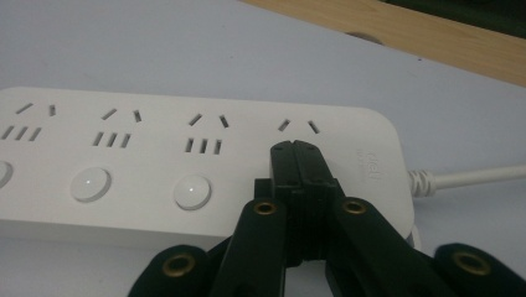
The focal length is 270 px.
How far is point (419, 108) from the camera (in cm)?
17.1
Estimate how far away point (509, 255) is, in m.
0.125
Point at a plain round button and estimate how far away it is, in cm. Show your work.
Pixel: (192, 191)
Endpoints: (174, 193), (210, 193)
Span in pixels = 210 − 174 = 36 px
True span ≈ 1.4 cm
Distance from the camera = focal length × true span ÷ span in pixels = 270 × 1.4 ÷ 36 = 10.5 cm
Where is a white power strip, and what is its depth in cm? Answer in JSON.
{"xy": [130, 168], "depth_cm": 11.2}
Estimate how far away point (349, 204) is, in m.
0.072
